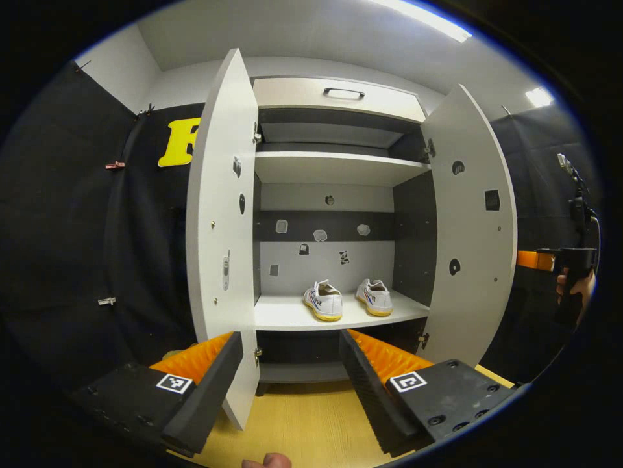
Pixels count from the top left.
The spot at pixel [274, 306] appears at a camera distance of 56.0 cm.
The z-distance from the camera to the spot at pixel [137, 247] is 71.0 cm.
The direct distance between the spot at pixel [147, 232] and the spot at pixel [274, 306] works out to 70.5 cm.
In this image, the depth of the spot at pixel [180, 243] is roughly 78.8 cm.
